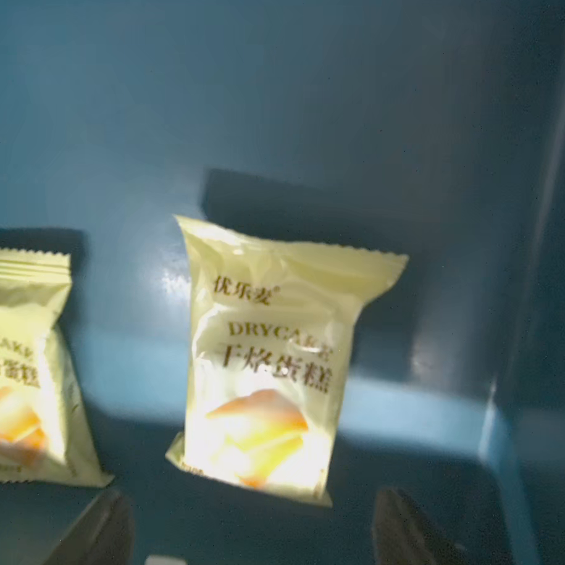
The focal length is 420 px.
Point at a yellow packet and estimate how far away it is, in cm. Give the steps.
Position in the image: (278, 297)
Edges: (249, 487), (291, 243)
Size in the image = sqrt((291 - 249)**2 + (487 - 243)**2) = 248 px
Real size ~ 6.8 cm
Distance = focal length * real size / size in the image = 420 * 6.8 / 248 = 11.5 cm
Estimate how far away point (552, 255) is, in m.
0.10
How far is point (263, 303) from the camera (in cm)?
10.6
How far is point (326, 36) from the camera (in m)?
0.10
